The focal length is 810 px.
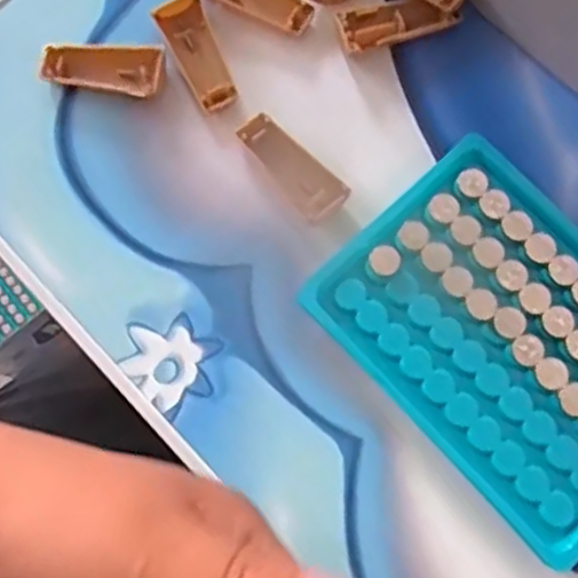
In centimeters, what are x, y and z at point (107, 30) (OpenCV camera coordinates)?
(-7.8, -11.0, 34.0)

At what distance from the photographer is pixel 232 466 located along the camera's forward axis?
0.305 metres

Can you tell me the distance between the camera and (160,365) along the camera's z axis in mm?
312

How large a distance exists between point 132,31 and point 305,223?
0.116m

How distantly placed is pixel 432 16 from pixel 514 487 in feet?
0.611

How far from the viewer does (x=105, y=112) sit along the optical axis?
0.334 meters

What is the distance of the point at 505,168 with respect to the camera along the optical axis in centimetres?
31.0

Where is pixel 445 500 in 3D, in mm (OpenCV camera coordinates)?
(57, 77, 300)

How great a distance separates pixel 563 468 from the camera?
29.1cm

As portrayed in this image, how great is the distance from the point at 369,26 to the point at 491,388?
0.150m

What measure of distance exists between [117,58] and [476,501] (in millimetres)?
223

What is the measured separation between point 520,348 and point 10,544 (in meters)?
0.180

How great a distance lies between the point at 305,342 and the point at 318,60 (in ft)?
0.380

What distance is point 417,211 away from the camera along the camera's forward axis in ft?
1.002

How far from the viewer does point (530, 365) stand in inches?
11.61

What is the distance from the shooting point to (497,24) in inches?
12.79

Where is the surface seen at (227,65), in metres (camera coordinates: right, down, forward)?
(-0.025, -0.090, 0.323)

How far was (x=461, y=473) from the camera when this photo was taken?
0.297m
